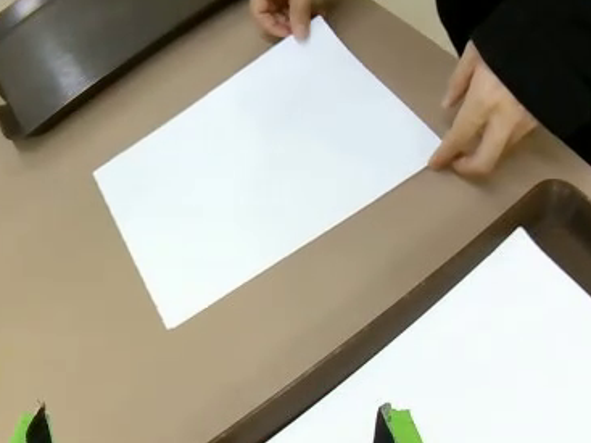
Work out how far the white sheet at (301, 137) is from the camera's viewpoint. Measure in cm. 54.8 centimeters
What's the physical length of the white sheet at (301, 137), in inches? 11.7 inches
